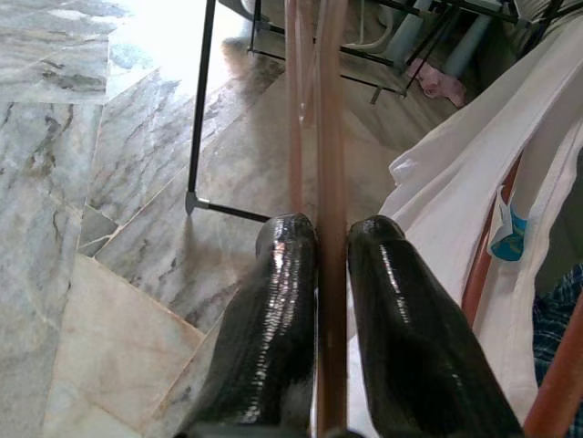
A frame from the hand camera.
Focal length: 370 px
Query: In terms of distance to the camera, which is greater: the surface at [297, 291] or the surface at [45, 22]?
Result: The surface at [45, 22].
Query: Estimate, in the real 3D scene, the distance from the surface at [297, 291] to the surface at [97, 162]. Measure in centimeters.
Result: 101.6 centimetres.
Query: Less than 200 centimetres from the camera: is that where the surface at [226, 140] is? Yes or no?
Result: Yes.
